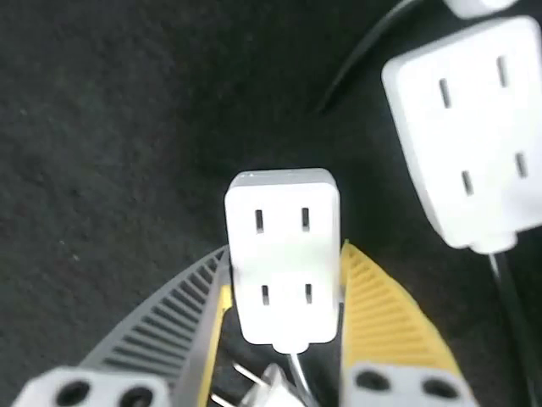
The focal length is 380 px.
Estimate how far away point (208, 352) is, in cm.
9.3
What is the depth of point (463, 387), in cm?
7.0
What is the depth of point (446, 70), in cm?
8.6
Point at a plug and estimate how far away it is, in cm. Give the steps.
Position in the image: (281, 211)
Edges: (231, 263), (339, 259)
Apparent size = sqrt((339 - 231)**2 + (263 - 259)**2) = 108 px
Actual size ~ 2.9 cm
Depth = focal length * actual size / apparent size = 380 * 2.9 / 108 = 10.2 cm
